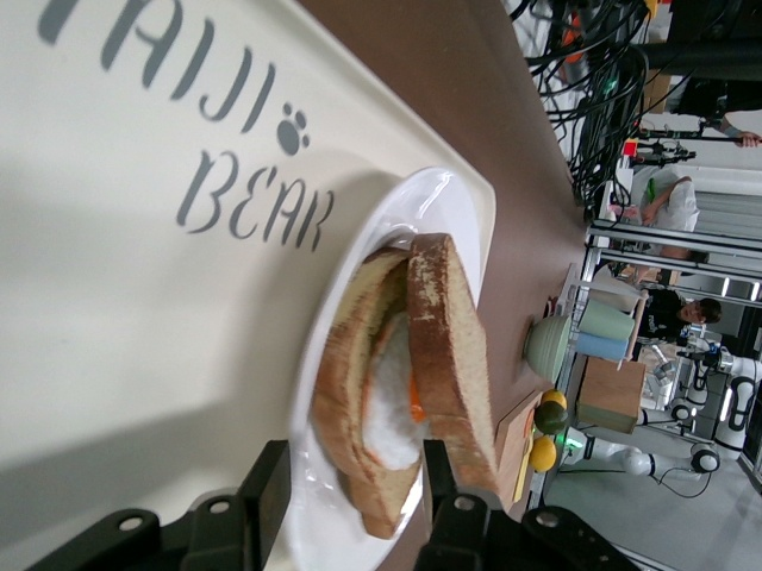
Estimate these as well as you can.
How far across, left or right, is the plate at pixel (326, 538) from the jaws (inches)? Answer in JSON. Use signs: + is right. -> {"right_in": -0.8}
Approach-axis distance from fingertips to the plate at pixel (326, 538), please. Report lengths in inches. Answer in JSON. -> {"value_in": 2.8}
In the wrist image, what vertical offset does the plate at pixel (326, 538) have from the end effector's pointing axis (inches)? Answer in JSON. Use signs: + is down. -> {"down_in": 2.9}
